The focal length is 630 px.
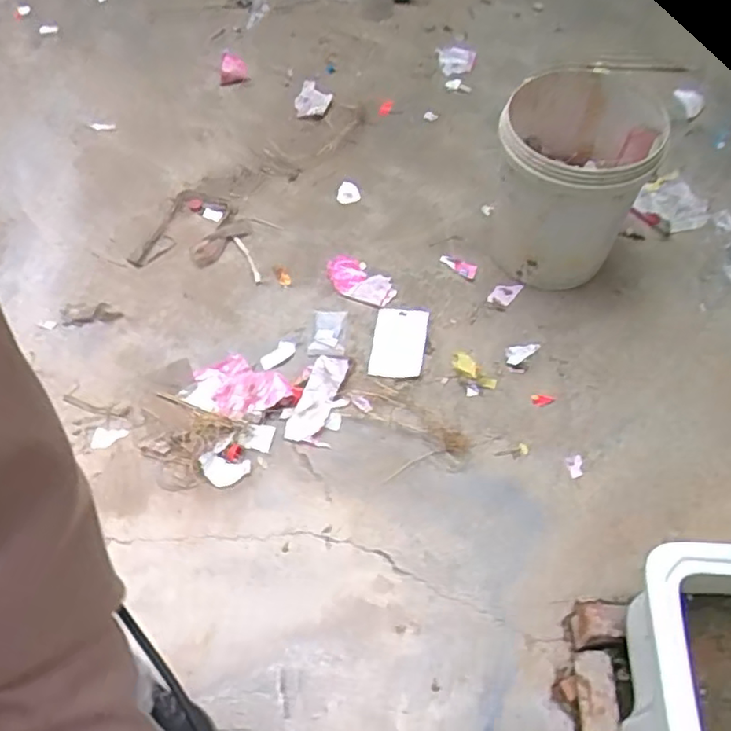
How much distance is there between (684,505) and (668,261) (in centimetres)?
63.7

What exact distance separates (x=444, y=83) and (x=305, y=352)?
126.4cm

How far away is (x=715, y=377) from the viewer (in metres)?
1.331

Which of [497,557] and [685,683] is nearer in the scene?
[685,683]

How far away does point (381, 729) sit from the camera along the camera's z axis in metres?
0.989

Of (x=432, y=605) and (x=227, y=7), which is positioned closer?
(x=432, y=605)

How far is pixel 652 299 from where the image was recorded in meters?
1.458

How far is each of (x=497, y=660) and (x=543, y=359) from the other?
625 millimetres

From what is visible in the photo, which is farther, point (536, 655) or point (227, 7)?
point (227, 7)

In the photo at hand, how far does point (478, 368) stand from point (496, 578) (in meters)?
0.446

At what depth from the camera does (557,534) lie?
1154 millimetres

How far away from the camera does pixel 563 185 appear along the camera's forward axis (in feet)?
3.910

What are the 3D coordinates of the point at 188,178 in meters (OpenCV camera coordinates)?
(-0.507, -0.534, 1.790)

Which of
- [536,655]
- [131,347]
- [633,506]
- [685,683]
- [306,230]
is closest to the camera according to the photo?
[685,683]

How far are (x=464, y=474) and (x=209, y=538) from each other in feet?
1.635

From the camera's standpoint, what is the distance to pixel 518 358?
1.373 metres

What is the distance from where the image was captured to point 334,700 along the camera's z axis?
3.320 ft

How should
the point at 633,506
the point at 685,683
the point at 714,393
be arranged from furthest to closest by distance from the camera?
1. the point at 714,393
2. the point at 633,506
3. the point at 685,683

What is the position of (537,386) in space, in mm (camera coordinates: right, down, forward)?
(366, 44, 1333)

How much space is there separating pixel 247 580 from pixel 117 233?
93.6 cm

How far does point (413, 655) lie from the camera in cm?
104.8

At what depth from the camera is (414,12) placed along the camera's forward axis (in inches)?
90.77

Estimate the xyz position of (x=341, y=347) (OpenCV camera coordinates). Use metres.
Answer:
(-0.054, -0.042, 1.415)
